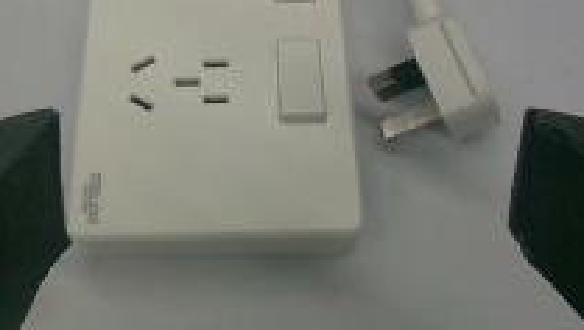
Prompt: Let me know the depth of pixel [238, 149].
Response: 18.2 centimetres

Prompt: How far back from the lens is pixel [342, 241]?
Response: 18.5 centimetres

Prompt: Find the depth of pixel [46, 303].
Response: 18.6 centimetres

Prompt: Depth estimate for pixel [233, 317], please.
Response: 19.0 centimetres

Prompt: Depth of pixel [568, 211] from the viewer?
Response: 9.0 centimetres

